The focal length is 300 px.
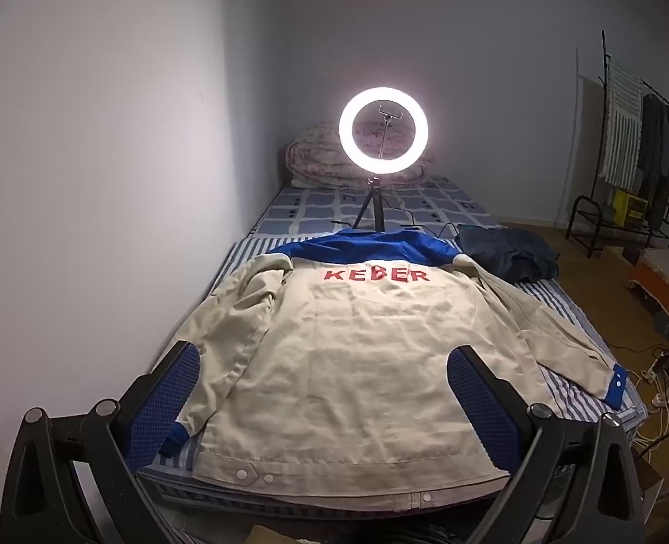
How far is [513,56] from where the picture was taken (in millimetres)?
1428

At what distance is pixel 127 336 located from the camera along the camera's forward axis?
1.281 feet

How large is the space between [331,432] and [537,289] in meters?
0.66

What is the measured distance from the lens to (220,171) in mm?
746

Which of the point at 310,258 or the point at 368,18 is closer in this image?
the point at 310,258

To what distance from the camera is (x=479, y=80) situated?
156.9cm

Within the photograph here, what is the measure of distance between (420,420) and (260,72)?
1249 millimetres

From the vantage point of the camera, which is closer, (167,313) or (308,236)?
(167,313)

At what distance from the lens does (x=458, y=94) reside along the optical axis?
5.376 ft

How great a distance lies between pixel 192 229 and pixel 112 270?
274mm

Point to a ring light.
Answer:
(384, 123)

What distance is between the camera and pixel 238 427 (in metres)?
0.38

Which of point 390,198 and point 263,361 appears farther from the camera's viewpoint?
point 390,198

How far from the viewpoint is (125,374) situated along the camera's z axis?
37.4cm

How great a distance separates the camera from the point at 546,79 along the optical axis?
1.47 meters

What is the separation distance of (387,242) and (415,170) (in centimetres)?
79.5

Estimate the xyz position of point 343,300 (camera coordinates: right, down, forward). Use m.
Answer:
(0.020, 0.062, 0.656)

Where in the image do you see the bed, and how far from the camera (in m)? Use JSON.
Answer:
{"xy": [557, 303], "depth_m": 0.625}

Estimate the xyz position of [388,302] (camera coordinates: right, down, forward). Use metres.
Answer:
(0.118, 0.066, 0.649)
